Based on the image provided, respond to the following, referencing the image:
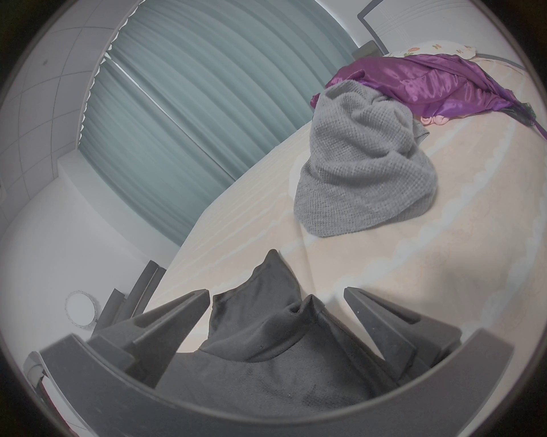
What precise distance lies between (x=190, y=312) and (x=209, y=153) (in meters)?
1.60

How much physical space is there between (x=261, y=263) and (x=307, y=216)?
88 mm

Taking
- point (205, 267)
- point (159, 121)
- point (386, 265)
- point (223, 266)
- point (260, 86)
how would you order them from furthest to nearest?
point (159, 121) → point (260, 86) → point (205, 267) → point (223, 266) → point (386, 265)

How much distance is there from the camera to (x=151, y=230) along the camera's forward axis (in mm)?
1991

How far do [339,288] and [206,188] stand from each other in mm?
1768

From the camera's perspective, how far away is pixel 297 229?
0.20m

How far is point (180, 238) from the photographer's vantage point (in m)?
2.21

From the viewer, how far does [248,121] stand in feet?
3.85

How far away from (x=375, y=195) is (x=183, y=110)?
170.8 centimetres

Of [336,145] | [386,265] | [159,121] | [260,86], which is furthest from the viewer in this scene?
[159,121]

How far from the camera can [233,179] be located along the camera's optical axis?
1.52 meters

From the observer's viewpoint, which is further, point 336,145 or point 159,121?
point 159,121

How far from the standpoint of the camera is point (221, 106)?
1.09m

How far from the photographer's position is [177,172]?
151.0 cm

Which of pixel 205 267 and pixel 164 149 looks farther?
pixel 164 149

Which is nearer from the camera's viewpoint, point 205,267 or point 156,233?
point 205,267

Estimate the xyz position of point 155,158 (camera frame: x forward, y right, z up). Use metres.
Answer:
(1.398, -1.411, 0.715)

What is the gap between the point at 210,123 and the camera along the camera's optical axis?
1186 millimetres

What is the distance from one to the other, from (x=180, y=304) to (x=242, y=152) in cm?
147.5

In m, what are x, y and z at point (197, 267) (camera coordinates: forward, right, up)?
(0.384, -0.216, -0.140)

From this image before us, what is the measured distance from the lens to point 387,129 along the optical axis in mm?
98

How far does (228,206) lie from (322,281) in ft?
1.78

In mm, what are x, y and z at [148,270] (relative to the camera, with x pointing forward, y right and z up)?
(1642, -1783, -746)
